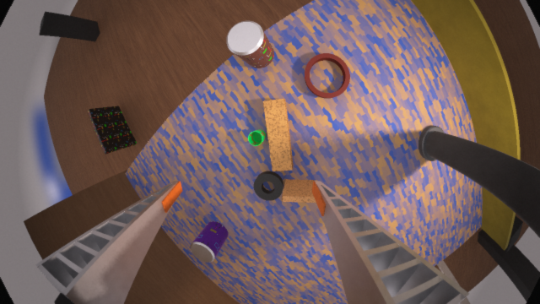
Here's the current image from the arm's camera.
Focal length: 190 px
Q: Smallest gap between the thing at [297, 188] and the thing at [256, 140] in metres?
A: 0.105
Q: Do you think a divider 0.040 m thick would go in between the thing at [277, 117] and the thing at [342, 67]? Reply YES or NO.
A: YES
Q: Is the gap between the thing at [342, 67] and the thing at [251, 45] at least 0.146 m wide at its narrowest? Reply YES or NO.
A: NO
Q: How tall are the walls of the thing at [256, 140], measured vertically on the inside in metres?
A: 0.040
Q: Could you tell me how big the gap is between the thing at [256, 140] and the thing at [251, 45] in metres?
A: 0.138
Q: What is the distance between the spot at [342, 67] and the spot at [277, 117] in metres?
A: 0.176
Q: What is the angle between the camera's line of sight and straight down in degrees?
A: 17
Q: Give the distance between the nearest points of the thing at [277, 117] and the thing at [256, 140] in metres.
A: 0.009
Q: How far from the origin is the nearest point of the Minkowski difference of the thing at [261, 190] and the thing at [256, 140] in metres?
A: 0.072
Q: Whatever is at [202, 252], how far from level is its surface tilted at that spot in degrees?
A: 1
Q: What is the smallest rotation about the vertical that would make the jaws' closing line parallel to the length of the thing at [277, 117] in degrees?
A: 83
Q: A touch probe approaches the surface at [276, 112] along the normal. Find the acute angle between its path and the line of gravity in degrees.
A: 0
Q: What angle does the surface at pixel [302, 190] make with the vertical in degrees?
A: 0
